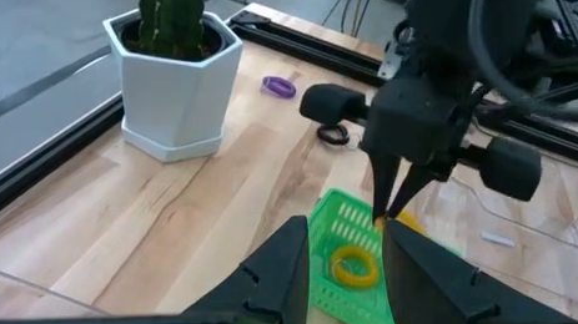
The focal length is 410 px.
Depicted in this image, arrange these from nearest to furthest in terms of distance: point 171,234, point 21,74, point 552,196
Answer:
1. point 171,234
2. point 552,196
3. point 21,74

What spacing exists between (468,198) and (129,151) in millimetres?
461

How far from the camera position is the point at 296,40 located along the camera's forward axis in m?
0.832

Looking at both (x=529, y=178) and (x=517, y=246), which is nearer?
(x=529, y=178)

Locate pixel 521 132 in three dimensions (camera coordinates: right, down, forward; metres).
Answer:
(0.430, -0.054, 0.720)

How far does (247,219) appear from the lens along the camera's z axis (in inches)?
18.07

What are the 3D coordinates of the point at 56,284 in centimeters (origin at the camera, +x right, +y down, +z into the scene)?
(-19.9, 10.6, 35.6)

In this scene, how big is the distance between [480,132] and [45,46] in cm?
260.2

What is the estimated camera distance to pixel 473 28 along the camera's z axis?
21.2cm

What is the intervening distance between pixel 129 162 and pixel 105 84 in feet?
6.819

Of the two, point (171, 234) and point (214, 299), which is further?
point (171, 234)

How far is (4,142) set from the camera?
1.884 meters

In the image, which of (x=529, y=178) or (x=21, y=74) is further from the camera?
(x=21, y=74)

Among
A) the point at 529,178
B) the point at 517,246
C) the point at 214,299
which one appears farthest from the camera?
the point at 517,246

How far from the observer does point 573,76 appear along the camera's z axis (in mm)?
964

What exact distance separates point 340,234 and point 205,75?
9.05 inches

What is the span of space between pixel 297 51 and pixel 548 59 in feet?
2.104

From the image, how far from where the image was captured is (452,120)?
0.255 meters

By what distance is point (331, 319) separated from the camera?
0.390 meters

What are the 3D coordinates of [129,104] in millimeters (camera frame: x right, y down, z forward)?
(-183, -67, 476)

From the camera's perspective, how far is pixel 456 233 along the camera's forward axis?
50.1 cm

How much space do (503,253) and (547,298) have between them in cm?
6.8

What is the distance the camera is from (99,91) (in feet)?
7.513
